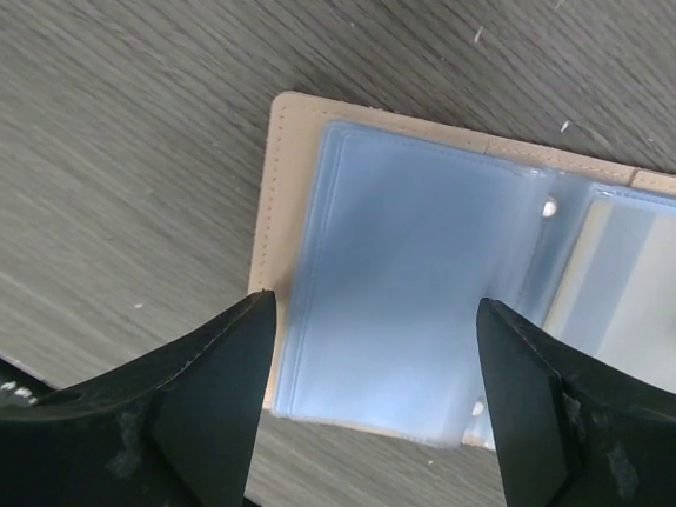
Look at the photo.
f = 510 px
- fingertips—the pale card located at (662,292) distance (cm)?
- Around 8.9 centimetres
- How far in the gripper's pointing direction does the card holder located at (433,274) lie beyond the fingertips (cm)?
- Around 1.0 centimetres
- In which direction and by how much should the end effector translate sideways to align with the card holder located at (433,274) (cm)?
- Right by 1.8 centimetres
